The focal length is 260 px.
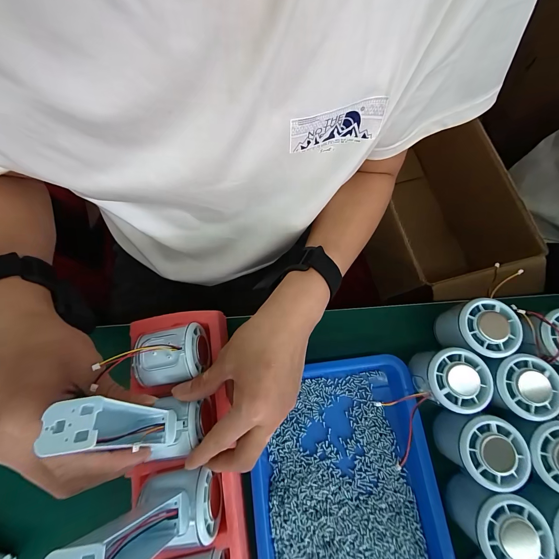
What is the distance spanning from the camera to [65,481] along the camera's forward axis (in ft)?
0.534

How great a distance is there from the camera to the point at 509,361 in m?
0.249

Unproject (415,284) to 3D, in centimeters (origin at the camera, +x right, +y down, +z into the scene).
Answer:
(22.0, 0.8, 42.8)

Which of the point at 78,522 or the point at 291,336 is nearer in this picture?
the point at 291,336

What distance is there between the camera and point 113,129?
0.165 m

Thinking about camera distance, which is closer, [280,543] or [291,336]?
[291,336]

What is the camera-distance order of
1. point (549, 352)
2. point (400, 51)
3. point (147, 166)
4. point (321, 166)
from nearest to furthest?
point (400, 51)
point (147, 166)
point (321, 166)
point (549, 352)

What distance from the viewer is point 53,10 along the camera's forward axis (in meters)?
0.117

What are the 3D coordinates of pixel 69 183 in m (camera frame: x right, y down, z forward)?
(-0.168, -0.077, 0.211)

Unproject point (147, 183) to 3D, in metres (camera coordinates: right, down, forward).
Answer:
(-0.105, -0.076, 0.209)

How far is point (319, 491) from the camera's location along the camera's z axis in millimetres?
265

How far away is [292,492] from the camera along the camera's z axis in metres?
0.262

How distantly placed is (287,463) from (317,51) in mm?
342

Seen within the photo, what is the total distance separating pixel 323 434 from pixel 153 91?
1.065 feet

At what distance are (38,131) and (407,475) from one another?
0.418 m

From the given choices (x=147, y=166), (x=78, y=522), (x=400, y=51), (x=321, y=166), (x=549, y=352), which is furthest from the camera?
(x=78, y=522)

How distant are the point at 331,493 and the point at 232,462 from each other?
123 mm

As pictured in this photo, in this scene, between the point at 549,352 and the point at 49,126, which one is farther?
the point at 549,352

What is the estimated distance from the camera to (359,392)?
0.959ft

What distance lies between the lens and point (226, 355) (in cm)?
23.2

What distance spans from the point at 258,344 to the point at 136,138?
0.169 meters

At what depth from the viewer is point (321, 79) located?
0.159m

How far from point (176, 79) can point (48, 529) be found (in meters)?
0.447
